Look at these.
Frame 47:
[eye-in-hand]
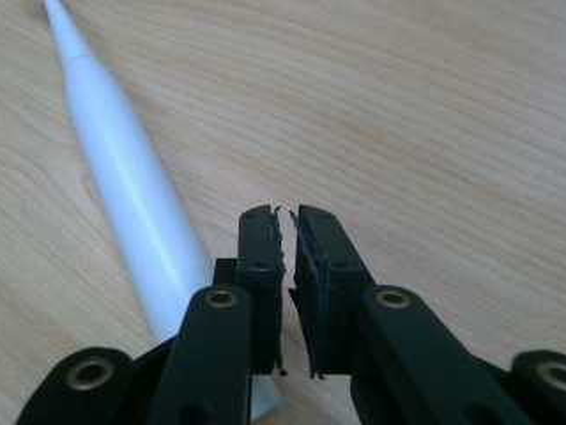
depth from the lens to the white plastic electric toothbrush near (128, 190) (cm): 13.0
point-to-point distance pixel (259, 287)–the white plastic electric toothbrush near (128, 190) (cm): 7.7
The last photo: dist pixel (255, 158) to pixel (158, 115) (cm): 4.7
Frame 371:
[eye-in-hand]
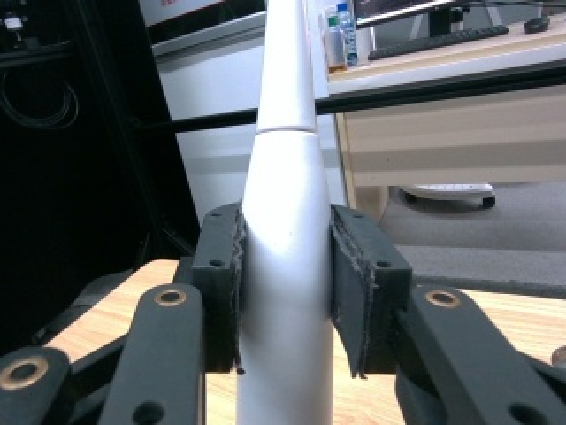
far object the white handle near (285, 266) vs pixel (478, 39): pixel (478, 39)
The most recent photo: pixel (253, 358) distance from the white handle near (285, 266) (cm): 2.4
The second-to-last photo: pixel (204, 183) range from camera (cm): 14.8
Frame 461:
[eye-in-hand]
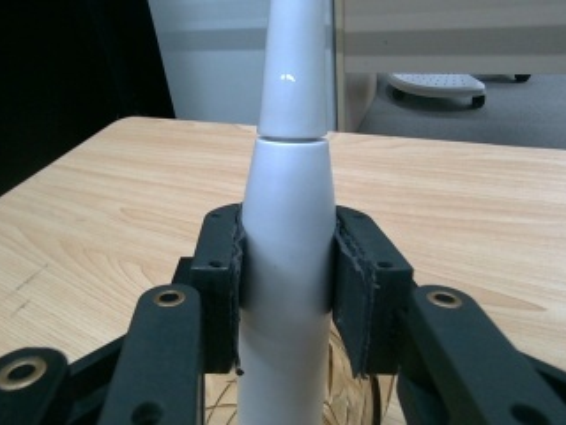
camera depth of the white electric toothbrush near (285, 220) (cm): 8.8
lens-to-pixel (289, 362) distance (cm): 9.3
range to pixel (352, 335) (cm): 8.3
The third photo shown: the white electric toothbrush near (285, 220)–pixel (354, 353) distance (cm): 3.2
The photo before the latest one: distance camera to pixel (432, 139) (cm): 123.7
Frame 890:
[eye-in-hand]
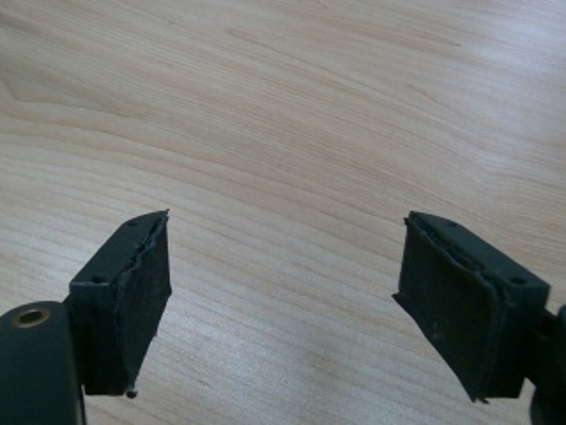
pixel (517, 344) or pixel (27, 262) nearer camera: pixel (517, 344)
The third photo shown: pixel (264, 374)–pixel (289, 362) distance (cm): 0.7
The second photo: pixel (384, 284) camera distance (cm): 7.4
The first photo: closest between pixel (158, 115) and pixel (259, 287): pixel (259, 287)
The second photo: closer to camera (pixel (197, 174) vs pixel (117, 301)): pixel (117, 301)
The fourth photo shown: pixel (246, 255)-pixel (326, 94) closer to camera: pixel (246, 255)
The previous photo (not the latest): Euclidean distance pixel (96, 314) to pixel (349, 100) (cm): 129.5
